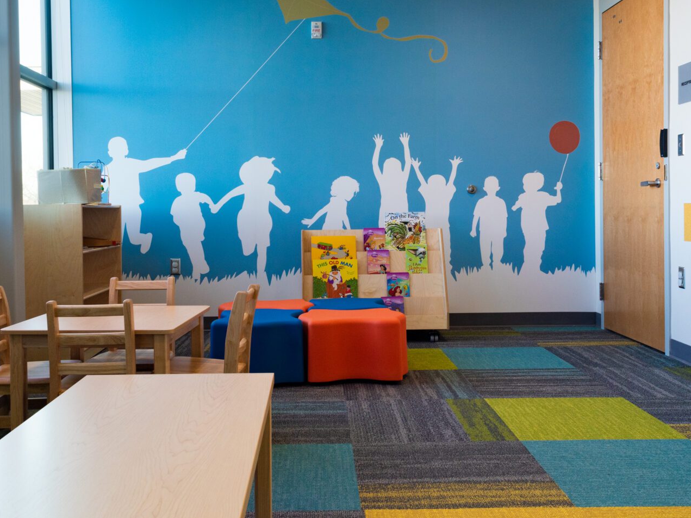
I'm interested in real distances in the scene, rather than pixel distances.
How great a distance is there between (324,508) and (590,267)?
4230 mm

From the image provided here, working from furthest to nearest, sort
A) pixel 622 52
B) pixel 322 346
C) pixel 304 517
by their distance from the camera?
pixel 622 52, pixel 322 346, pixel 304 517

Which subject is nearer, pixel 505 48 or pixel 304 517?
pixel 304 517

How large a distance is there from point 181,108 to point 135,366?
11.7ft

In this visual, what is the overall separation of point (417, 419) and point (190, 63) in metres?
3.72

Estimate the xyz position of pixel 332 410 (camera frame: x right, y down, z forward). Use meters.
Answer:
(-0.07, 0.77, 3.74)

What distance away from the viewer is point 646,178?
509 cm

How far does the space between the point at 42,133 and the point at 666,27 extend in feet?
15.5

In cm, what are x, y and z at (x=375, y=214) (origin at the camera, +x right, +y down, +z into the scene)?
(24, -38, 599)

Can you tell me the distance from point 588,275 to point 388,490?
3.95 metres

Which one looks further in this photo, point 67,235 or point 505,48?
point 505,48

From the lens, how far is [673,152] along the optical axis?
15.5ft

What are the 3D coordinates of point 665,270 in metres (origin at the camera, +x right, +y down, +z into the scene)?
(2.14, 0.07, 4.88)

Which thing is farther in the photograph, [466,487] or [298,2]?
[298,2]

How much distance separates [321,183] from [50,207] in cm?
223

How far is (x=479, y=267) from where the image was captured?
19.9ft

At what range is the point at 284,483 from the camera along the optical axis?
107 inches

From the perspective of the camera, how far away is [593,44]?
589 centimetres

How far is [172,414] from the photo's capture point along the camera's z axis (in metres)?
1.76

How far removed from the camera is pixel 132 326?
2779 millimetres

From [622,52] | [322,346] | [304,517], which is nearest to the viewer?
[304,517]

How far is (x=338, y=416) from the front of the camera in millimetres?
3626

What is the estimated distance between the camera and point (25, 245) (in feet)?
14.7
